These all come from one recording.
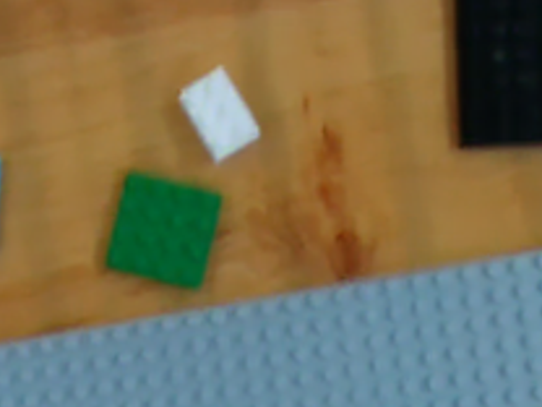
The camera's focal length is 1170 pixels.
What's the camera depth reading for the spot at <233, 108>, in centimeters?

36.6 centimetres.

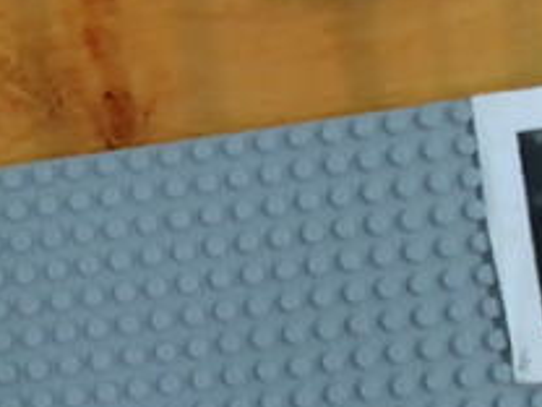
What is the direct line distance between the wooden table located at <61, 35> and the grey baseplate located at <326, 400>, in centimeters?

11.0 centimetres

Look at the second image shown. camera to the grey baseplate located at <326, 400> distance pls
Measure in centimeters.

About 28.2 centimetres.

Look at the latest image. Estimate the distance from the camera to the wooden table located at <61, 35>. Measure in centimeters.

The camera is 29.1 centimetres from the wooden table located at <61, 35>.

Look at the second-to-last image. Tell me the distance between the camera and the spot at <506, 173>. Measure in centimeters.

The camera is 38.2 centimetres from the spot at <506, 173>.

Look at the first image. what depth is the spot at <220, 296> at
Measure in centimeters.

Close to 37.1 centimetres.

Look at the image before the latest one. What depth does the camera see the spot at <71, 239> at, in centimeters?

Close to 36.8 centimetres.

